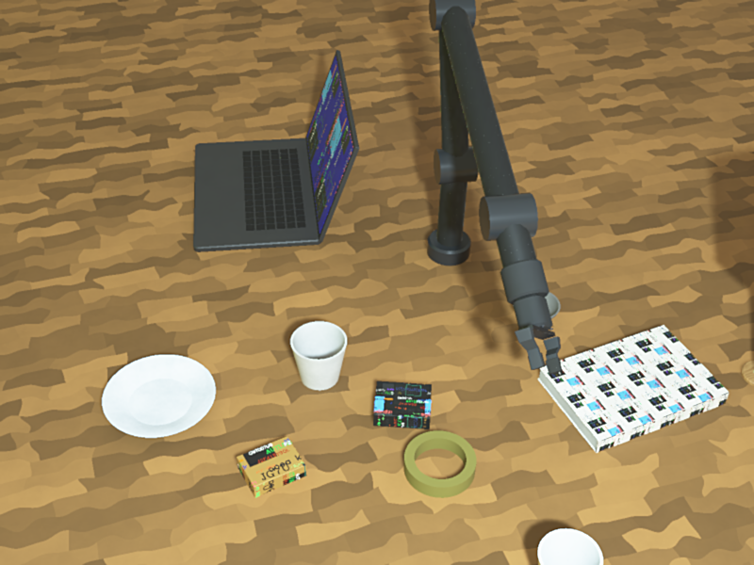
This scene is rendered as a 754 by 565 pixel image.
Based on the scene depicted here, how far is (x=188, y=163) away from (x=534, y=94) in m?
0.797

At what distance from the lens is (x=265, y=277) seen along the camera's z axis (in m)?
1.817

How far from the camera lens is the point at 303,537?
1408mm

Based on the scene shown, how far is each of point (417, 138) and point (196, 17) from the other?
2.486ft

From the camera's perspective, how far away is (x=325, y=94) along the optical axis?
2.030 metres

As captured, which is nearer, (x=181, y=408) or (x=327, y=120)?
(x=181, y=408)

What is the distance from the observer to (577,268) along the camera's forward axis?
1.852 meters

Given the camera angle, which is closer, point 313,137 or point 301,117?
point 313,137

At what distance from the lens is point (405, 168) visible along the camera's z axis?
2081 mm

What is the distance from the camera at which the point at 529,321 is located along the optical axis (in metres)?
1.314

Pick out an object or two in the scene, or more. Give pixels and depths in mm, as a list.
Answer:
- cup (319,347): 1642 mm

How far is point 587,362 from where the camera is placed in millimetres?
1637

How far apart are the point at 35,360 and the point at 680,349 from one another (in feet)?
3.430

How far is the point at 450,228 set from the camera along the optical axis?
1.809 metres

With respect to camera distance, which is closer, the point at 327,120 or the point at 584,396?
the point at 584,396

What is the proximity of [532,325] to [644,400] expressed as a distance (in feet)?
1.250

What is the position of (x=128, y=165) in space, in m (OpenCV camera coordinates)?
(-0.503, -0.238, 2.069)

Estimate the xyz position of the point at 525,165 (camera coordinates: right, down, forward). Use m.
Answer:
(0.305, -0.241, 2.097)
